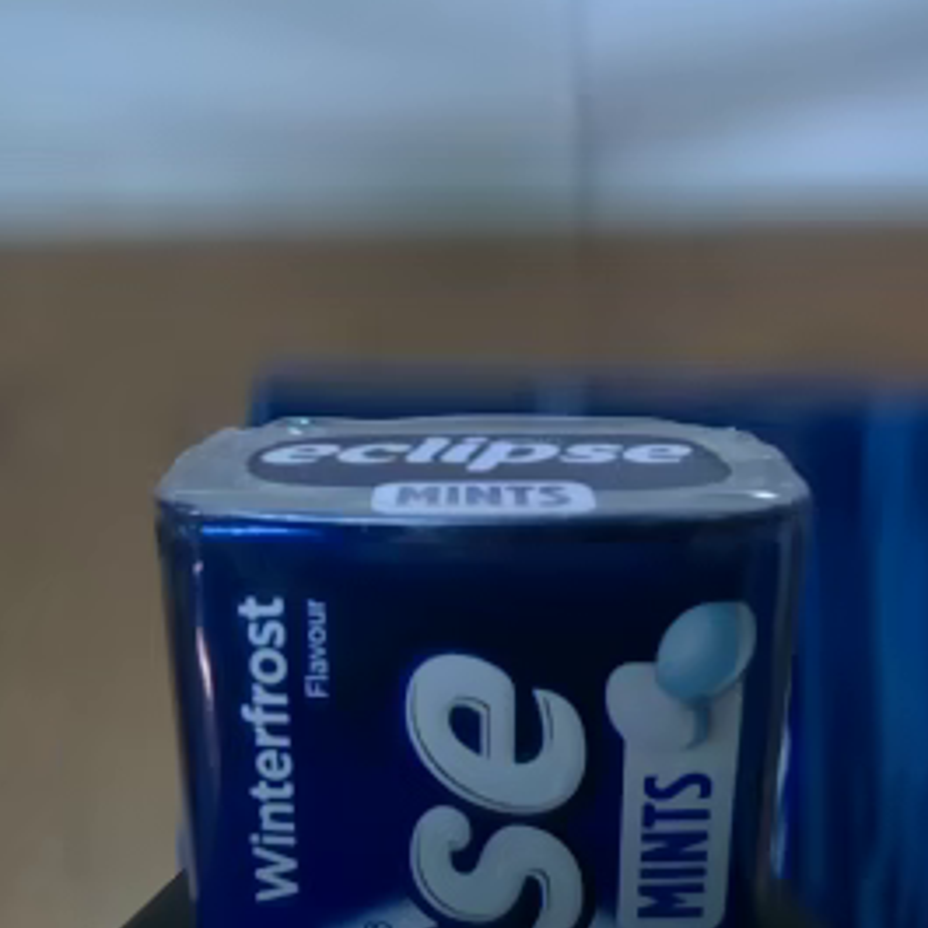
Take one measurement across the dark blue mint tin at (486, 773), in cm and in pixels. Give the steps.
Physical size ≈ 3.6 cm
Edge pixels: (187, 773), (772, 773)
Size in pixels = 772 − 187 = 585 px
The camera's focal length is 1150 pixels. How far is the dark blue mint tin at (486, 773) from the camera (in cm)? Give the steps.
Depth = focal length × physical size / size in pixels = 1150 × 3.6 / 585 = 7.1 cm
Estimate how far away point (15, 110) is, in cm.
44.4
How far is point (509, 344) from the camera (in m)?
0.457
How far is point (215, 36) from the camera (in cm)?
39.7
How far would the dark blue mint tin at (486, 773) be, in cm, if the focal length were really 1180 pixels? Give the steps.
Depth = focal length × physical size / size in pixels = 1180 × 3.6 / 585 = 7.3 cm
